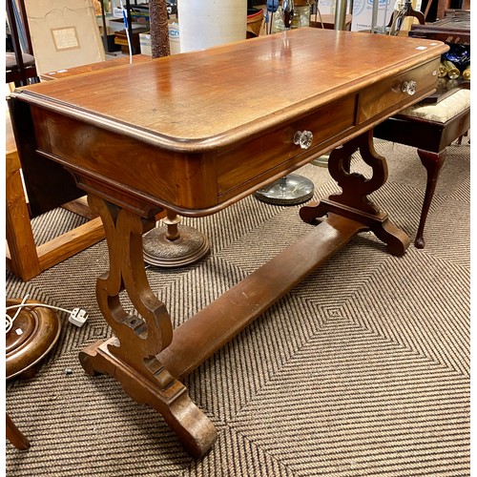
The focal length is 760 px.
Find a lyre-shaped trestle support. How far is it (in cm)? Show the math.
Position in the image: (140, 332)
Opposite edges: (96, 197), (194, 456)
Span in pixels = √((194 − 96)² + (456 − 197)²) = 277 px
True span ≈ 72.1 cm
Distance = focal length × true span / span in pixels = 760 × 72.1 / 277 = 197.8 cm
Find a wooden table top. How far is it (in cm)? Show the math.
Position in the image: (231, 85)
Opposite edges: (31, 102), (440, 48)
Span in pixels = √((440 − 31)² + (102 − 48)²) = 413 px
True span ≈ 100.4 cm
Distance = focal length × true span / span in pixels = 760 × 100.4 / 413 = 184.8 cm
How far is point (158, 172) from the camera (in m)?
1.639
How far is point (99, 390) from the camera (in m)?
2.183
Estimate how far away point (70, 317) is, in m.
2.413
